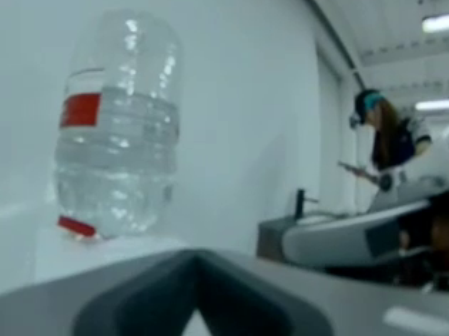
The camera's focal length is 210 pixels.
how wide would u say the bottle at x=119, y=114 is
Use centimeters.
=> 21.9
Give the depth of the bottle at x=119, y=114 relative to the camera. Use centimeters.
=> 33.8
